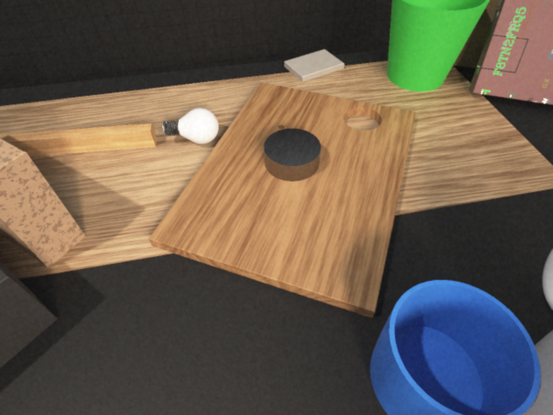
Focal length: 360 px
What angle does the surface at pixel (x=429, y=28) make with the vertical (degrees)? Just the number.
9
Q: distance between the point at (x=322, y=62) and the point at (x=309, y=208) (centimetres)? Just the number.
21.7
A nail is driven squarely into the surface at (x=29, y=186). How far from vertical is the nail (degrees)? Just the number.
90
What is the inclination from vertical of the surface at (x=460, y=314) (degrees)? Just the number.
1
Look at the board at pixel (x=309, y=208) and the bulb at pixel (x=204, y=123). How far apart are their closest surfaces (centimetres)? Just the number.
0.5
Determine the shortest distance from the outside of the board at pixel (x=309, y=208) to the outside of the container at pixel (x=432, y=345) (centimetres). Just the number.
1.1
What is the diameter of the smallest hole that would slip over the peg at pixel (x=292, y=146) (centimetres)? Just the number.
4.6
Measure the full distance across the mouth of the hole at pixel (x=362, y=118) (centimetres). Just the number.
3.6
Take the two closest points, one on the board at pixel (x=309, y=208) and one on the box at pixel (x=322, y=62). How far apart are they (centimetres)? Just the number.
2.7
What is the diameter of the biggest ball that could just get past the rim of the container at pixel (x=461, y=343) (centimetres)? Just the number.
5.9
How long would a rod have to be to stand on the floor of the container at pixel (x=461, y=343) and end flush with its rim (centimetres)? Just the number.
5.0
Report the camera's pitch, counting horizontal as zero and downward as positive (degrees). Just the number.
50
